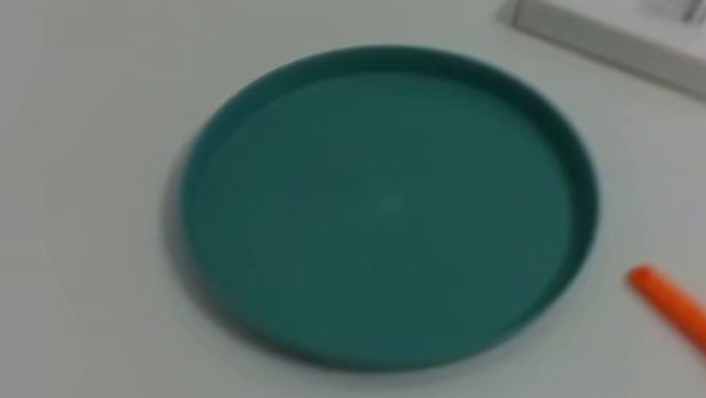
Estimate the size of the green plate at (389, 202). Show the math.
Real size ~ 22.6 cm
Opposite edges: (180, 209), (596, 209)
Size in the image = 596 - 180 = 416 px
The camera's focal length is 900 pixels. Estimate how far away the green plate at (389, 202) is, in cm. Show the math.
Depth = focal length * real size / size in the image = 900 * 22.6 / 416 = 48.9 cm
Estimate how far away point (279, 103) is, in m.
0.547
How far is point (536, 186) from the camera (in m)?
0.519
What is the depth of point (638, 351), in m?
0.456
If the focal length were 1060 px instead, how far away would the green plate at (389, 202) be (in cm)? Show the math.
Depth = focal length * real size / size in the image = 1060 * 22.6 / 416 = 57.6 cm
